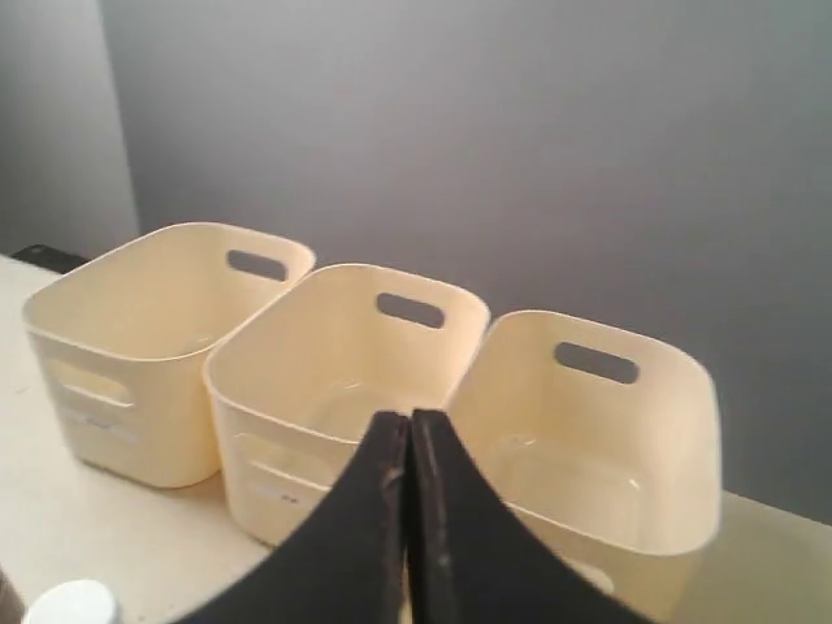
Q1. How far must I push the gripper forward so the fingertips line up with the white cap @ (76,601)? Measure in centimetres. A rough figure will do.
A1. 25

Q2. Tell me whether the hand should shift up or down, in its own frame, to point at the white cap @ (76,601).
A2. down

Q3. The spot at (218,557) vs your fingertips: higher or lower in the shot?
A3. lower

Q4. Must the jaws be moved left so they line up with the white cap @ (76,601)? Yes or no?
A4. yes

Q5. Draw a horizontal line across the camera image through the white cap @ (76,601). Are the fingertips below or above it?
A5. above

